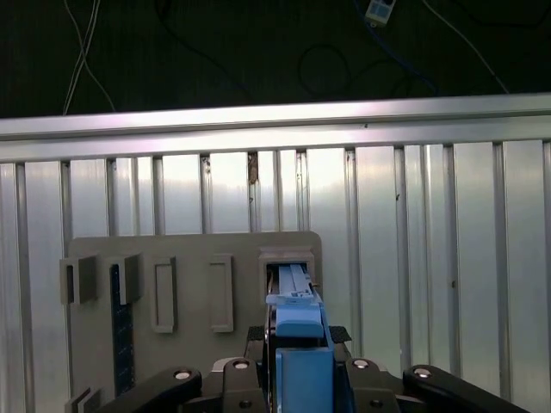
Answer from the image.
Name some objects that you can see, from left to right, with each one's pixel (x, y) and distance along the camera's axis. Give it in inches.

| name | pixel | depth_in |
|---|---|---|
| dark blue strip | [121, 315] | 10.1 |
| gray plastic holder board | [139, 307] | 10.8 |

